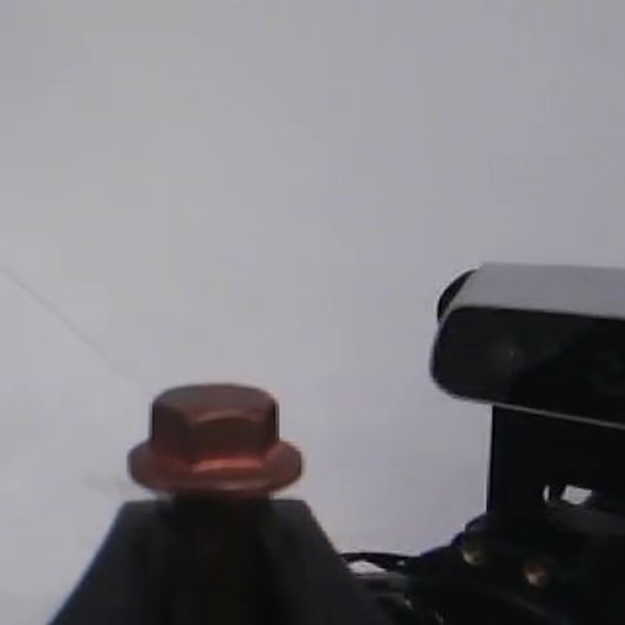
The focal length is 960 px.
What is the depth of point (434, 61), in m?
0.583
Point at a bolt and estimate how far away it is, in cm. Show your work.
Pixel: (211, 446)
Endpoints: (145, 441), (286, 441)
Size in pixels = 286 - 145 = 141 px
Actual size ≈ 1.7 cm
Distance = focal length · actual size / size in pixels = 960 · 1.7 / 141 = 11.6 cm
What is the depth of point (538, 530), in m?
0.196
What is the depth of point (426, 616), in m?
0.183
